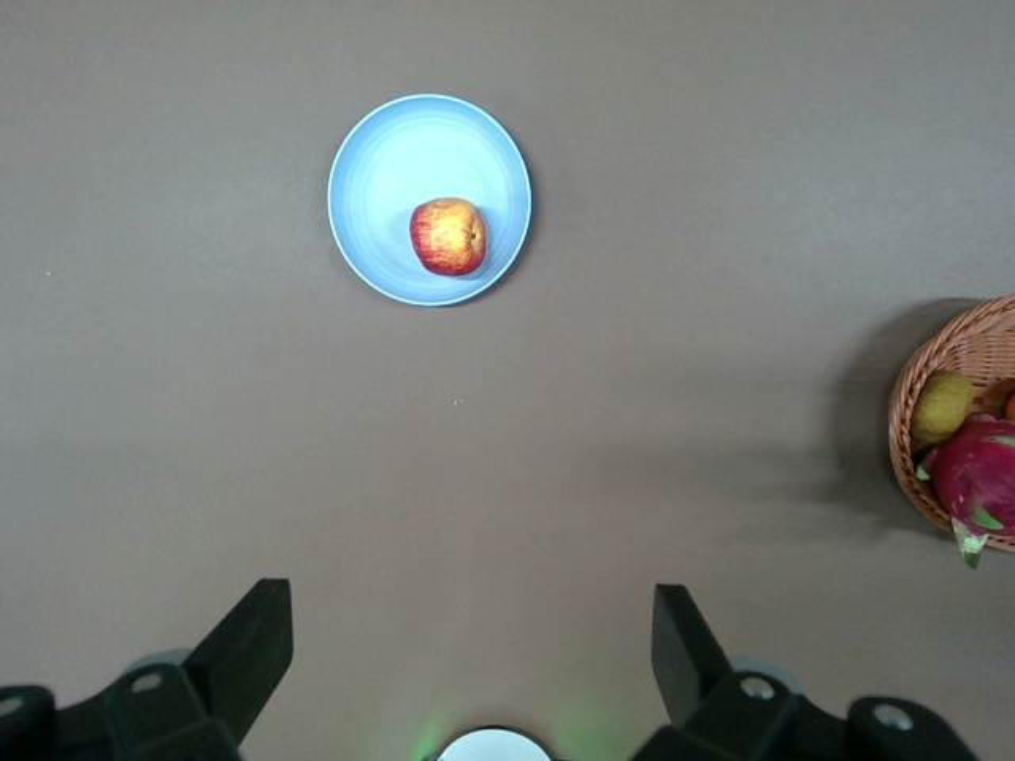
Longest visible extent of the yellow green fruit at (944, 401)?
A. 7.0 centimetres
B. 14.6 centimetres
A

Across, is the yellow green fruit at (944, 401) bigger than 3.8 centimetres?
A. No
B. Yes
B

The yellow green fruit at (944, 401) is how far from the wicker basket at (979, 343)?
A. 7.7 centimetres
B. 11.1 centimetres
A

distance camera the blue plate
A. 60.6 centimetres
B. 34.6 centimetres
A

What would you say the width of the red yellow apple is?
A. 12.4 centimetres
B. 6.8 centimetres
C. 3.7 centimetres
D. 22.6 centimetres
B

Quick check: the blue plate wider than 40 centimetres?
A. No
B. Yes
A

